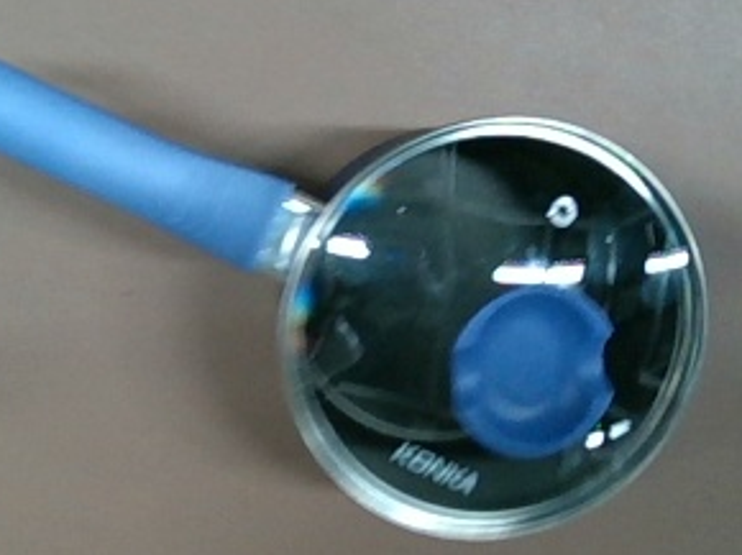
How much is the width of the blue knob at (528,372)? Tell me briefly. The blue knob at (528,372) is approximately 5.5 cm in width.
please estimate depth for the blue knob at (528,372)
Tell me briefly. The blue knob at (528,372) sits 34.7 cm from the camera.
